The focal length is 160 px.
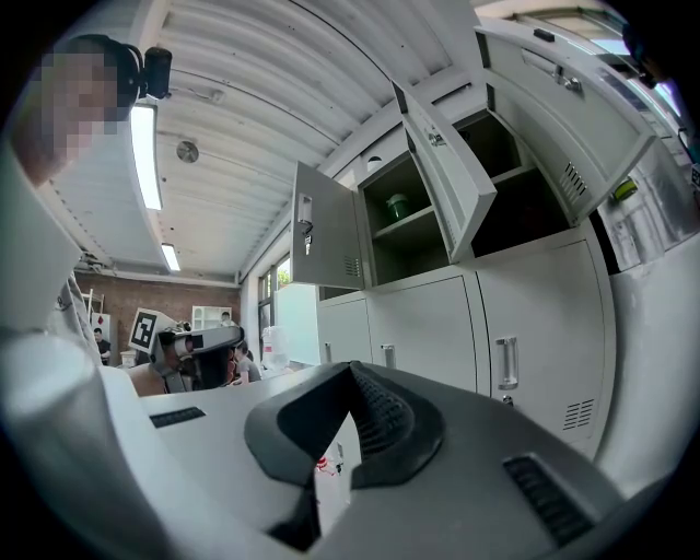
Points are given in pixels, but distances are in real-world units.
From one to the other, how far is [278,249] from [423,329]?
2803 mm

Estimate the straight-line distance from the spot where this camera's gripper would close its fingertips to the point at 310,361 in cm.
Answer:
230.5

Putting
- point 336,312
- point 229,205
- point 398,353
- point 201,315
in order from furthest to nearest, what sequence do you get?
point 201,315 → point 229,205 → point 336,312 → point 398,353

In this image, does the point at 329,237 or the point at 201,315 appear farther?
the point at 201,315

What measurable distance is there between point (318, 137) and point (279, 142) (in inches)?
14.58

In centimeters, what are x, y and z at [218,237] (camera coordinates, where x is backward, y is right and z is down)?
(-243.7, -235.9, -80.1)

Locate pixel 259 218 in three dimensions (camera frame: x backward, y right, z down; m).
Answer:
(-2.223, -1.369, -0.976)

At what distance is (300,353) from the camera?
2296 mm

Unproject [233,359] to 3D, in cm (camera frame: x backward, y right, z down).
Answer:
(-21.6, -18.5, 12.2)

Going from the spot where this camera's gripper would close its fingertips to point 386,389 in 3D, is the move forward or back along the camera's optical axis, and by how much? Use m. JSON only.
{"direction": "back", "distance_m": 0.031}

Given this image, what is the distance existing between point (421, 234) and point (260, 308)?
4.049 meters

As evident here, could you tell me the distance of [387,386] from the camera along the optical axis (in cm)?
7.8

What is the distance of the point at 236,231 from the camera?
2.411m

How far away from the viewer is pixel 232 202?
5.879 ft

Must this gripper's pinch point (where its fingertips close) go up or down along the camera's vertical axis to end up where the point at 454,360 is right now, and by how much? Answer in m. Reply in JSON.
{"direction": "down", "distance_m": 0.123}

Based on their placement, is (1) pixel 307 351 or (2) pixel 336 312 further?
(1) pixel 307 351

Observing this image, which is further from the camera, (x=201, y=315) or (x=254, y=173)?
(x=201, y=315)

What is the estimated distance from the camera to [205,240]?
2.387 m

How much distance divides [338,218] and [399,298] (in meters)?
0.326

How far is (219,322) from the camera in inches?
143.56

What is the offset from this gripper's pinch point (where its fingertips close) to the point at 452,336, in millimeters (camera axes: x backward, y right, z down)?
(-225, 238, 69)

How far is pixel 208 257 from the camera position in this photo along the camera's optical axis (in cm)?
301.9

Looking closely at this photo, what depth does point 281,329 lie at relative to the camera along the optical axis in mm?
1695

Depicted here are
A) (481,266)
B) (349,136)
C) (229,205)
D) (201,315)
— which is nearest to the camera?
(481,266)

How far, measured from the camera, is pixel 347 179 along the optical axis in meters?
1.427

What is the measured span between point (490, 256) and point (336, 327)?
530 mm

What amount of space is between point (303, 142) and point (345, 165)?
0.458 metres
